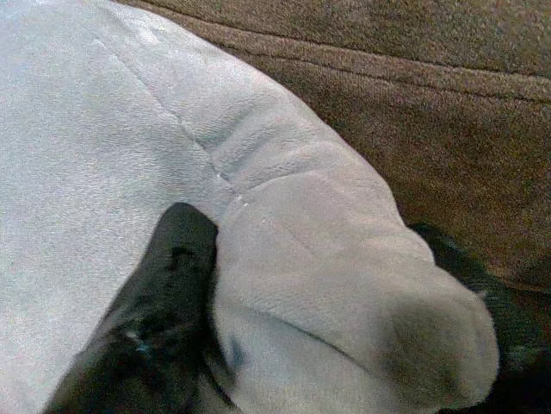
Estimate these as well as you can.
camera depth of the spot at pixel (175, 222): 8.2 cm
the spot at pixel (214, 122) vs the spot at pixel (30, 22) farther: The spot at pixel (30, 22)
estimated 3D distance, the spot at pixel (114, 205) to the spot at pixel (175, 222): 2.7 cm
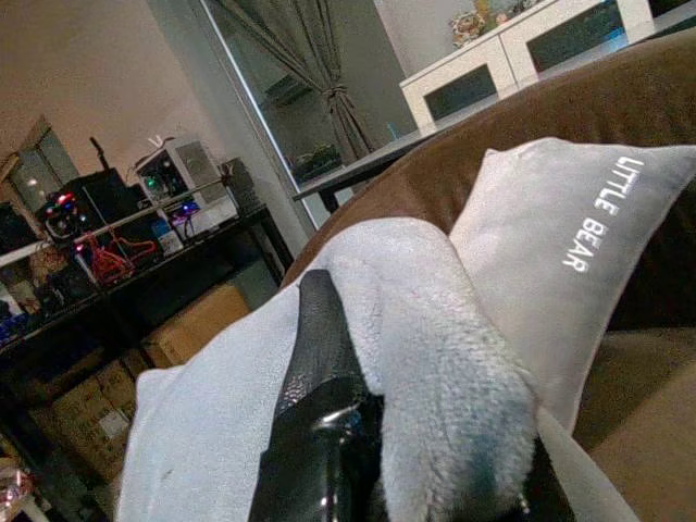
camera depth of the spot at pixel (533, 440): 6.3 cm
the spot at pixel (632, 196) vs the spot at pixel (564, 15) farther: The spot at pixel (564, 15)
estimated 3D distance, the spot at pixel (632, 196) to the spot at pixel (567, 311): 15.3 cm
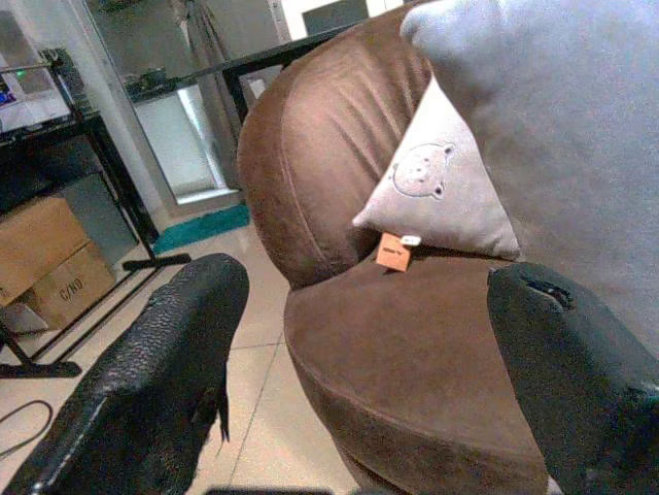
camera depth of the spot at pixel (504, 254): 52.8 cm
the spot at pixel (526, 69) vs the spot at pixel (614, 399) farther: The spot at pixel (526, 69)
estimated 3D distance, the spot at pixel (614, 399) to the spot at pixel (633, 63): 21.6 cm
